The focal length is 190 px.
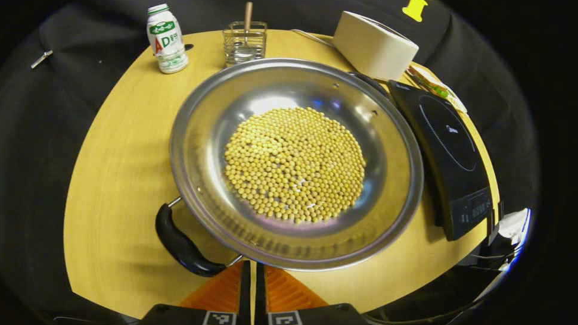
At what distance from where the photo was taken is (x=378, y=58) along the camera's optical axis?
342 millimetres

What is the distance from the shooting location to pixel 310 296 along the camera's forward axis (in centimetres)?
8.2

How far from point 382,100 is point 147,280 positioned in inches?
15.81

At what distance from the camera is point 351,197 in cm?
22.0

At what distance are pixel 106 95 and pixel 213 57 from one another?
0.53 metres

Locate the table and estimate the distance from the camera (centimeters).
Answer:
(122, 166), 19.8 centimeters

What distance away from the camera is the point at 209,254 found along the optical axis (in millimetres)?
176

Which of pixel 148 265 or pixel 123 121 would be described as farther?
pixel 123 121

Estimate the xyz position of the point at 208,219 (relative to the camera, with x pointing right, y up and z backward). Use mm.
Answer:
(-57, -46, -124)

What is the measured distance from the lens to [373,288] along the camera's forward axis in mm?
186

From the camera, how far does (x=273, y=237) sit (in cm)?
16.8

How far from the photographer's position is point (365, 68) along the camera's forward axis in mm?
384

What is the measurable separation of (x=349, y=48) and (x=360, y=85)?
0.28 m

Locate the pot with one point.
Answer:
(295, 160)

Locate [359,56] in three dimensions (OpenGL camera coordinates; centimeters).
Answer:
(18.4, 29.5, -38.2)

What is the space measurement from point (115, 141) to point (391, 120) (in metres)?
0.42

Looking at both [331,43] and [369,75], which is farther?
[331,43]

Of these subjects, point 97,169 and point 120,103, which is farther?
point 120,103

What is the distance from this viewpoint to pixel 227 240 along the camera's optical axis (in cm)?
11.9
